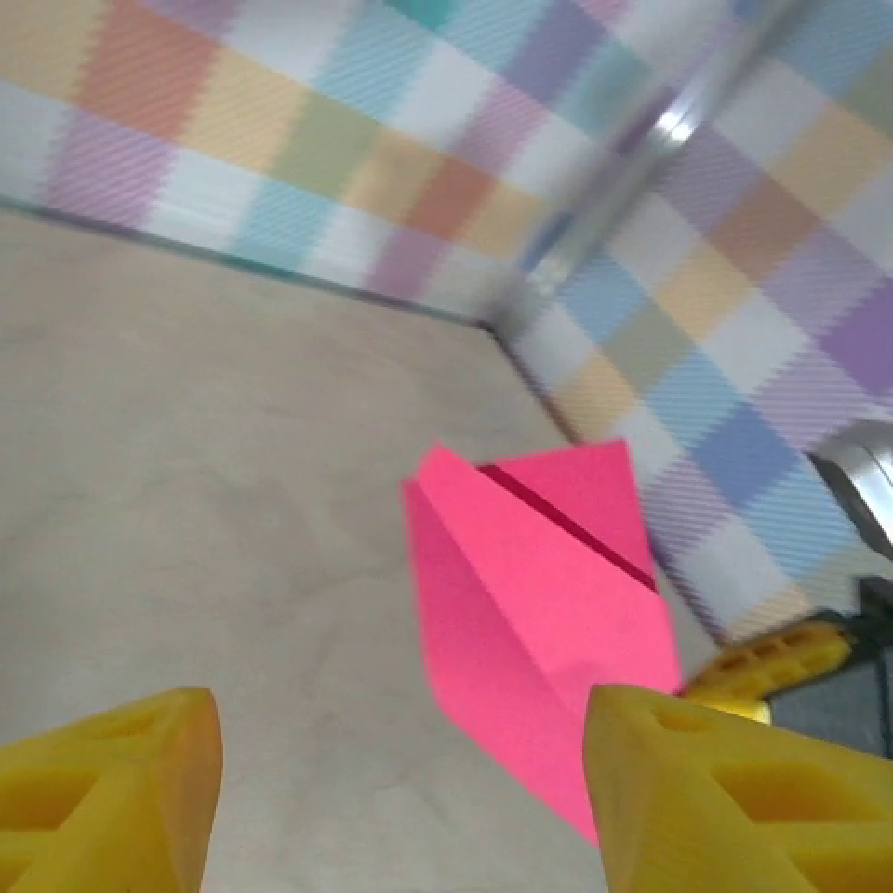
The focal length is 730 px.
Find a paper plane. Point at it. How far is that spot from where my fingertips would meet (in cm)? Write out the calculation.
Where the fingertips would meet: pixel (401, 725), depth ~ 9.3 cm
Paper plane: pixel (540, 605), depth ~ 26.3 cm
Forward = object depth - fingertip depth = 26.3 - 9.3 = 17.0 cm
Right of the fingertips ~ 5.1 cm
Down from the fingertips ~ 2.1 cm
Distance = sqrt(forward**2 + right**2 + down**2) = sqrt(17.0**2 + 5.1**2 + 2.1**2) = 17.9 cm
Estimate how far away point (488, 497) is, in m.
0.264
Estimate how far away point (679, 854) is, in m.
0.065
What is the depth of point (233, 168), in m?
0.647
